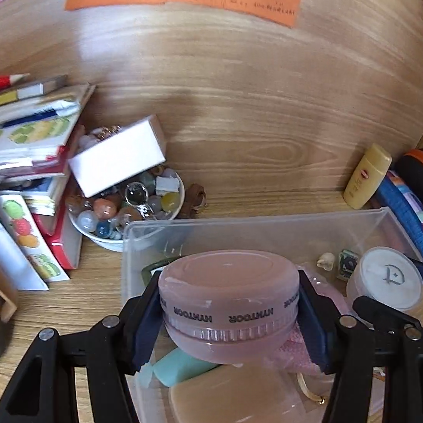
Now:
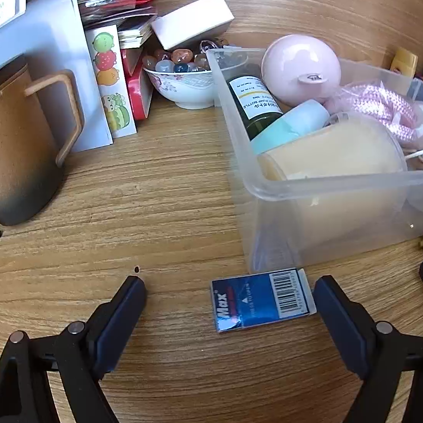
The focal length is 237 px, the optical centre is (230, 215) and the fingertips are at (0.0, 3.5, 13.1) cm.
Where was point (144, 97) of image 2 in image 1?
[70, 249]
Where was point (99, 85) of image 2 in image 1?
[21, 248]
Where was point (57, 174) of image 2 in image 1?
[6, 326]
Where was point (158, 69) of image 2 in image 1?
[80, 225]
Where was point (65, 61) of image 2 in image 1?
out of view
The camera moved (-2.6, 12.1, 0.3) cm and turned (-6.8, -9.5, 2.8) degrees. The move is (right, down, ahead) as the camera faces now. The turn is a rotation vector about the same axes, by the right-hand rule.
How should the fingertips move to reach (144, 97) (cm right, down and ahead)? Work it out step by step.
Same point in image 1: (70, 249)
Lens distortion: too large to triangulate
Estimated depth ≈ 18.5 cm
Right of the camera ≈ -7.8 cm
Down from the camera ≈ -10.6 cm
From the fingertips = (right, down, depth) − fingertips = (-7.8, -10.6, 18.5) − (0.0, 3.5, 13.1) = (-7.8, -14.1, 5.4) cm
Between the fingers? no
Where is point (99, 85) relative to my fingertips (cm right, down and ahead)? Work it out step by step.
Same point in image 1: (21, 248)
Lens distortion: too large to triangulate
Estimated depth ≈ 15.1 cm
Right of the camera ≈ -10.8 cm
Down from the camera ≈ -10.6 cm
From the fingertips = (right, down, depth) − fingertips = (-10.8, -10.6, 15.1) − (0.0, 3.5, 13.1) = (-10.8, -14.1, 2.0) cm
Between the fingers? no
